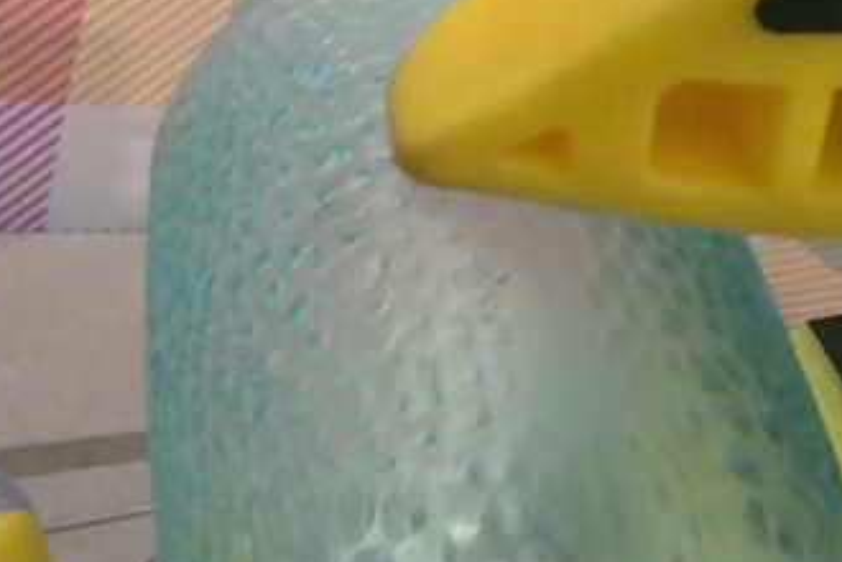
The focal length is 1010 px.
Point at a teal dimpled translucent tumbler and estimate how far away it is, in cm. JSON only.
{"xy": [503, 517], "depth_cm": 7.0}
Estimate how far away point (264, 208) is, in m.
0.10
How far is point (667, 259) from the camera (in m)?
0.09
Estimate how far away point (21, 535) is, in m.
0.09
